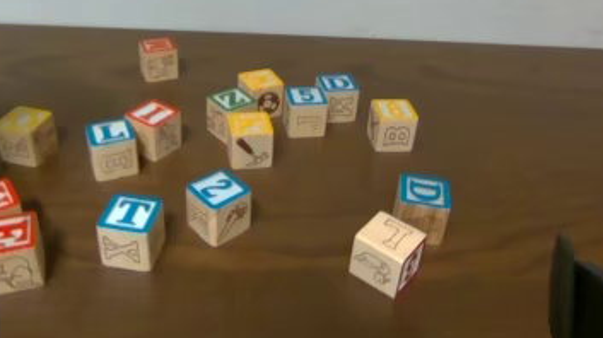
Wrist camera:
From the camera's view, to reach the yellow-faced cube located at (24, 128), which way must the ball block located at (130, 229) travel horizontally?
left

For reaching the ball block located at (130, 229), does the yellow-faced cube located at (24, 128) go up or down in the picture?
down

